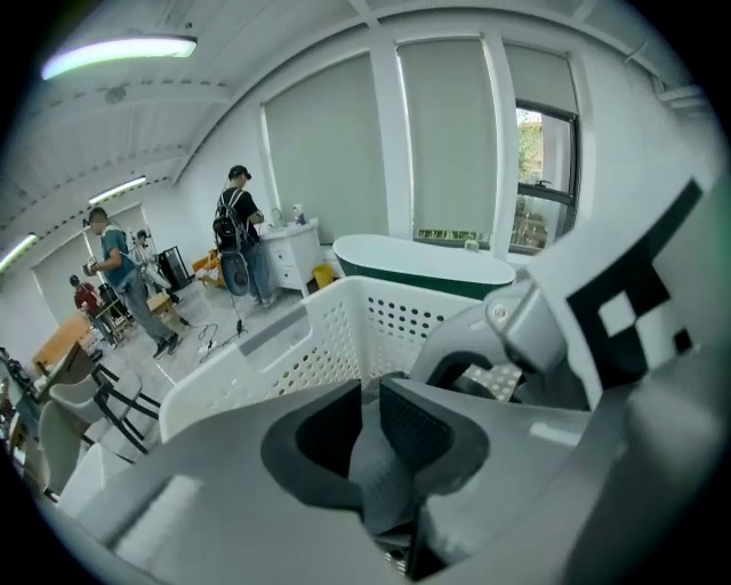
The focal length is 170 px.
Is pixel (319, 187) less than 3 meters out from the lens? yes
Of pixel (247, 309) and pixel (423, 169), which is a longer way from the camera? pixel (247, 309)
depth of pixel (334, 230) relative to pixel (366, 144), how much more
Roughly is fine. roughly 0.7 meters
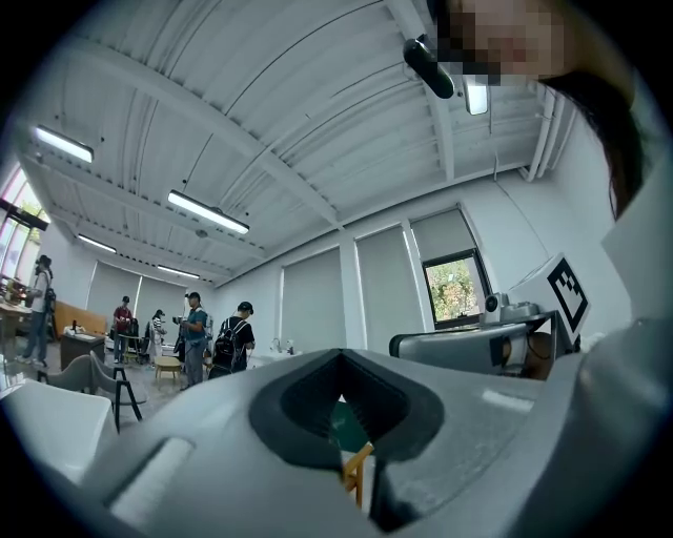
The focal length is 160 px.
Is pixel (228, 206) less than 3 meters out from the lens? yes
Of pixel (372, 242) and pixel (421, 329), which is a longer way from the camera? pixel (372, 242)
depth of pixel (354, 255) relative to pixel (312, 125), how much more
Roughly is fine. roughly 1.2 meters
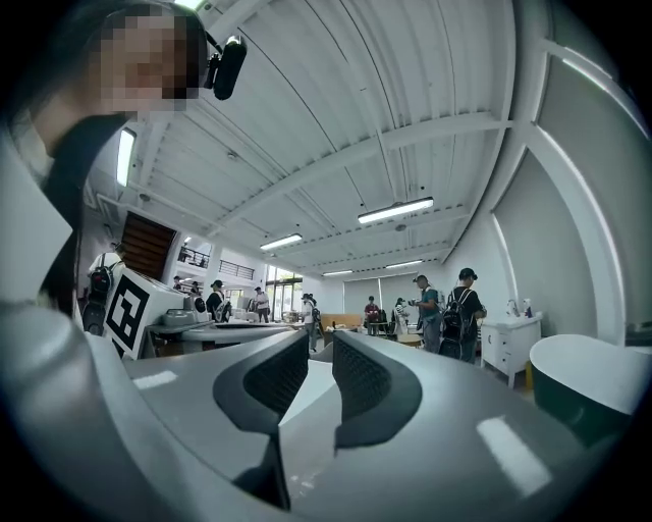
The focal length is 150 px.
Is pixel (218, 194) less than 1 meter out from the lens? no
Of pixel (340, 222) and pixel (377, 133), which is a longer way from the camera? pixel (340, 222)
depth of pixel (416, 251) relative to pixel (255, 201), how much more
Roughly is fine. roughly 2.0 meters
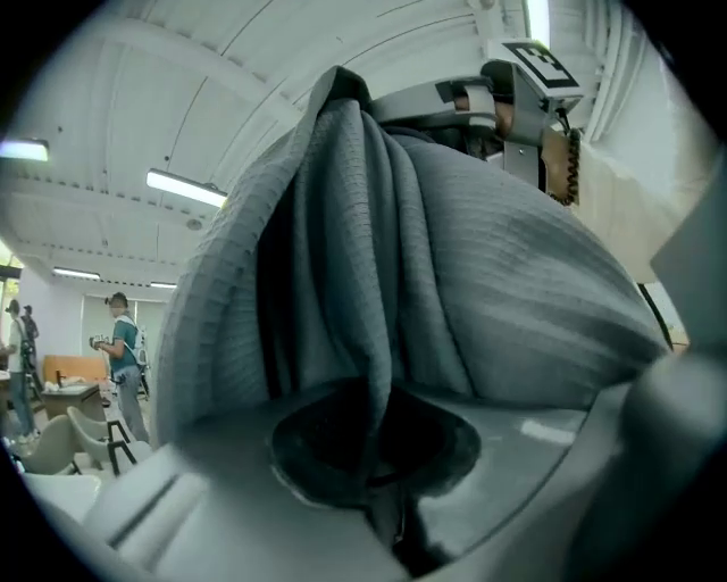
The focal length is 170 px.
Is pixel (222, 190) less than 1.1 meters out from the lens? no
